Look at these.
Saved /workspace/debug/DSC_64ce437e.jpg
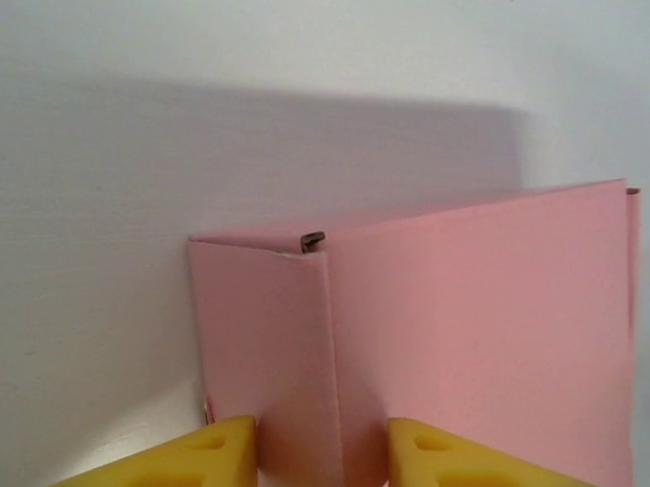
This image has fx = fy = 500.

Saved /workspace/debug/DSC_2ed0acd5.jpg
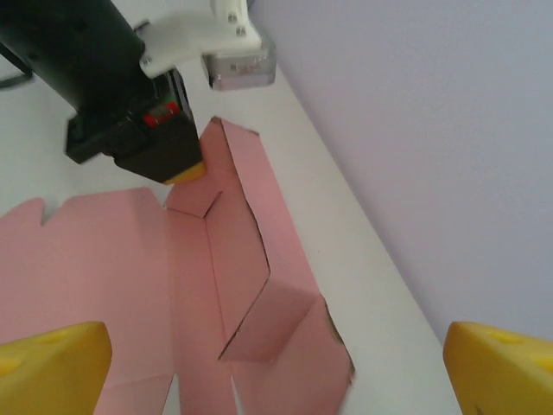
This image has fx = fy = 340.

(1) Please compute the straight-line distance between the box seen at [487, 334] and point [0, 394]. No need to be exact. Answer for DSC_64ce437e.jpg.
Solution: 4 inches
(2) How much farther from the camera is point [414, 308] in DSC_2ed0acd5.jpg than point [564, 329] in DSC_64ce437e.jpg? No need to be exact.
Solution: 17 inches
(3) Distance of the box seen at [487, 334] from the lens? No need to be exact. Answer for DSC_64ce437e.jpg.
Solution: 5 inches
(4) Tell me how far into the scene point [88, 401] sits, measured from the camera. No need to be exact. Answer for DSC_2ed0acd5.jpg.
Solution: 3 inches
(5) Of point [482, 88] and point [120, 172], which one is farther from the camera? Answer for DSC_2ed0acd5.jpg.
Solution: point [482, 88]
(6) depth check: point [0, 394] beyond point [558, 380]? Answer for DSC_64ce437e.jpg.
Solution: no
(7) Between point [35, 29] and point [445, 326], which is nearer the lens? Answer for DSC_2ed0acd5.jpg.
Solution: point [35, 29]
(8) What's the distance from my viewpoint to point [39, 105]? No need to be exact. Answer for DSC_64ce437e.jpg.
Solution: 3 inches
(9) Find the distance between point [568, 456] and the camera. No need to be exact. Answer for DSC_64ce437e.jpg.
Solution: 6 inches
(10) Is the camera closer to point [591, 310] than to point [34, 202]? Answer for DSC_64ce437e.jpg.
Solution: no
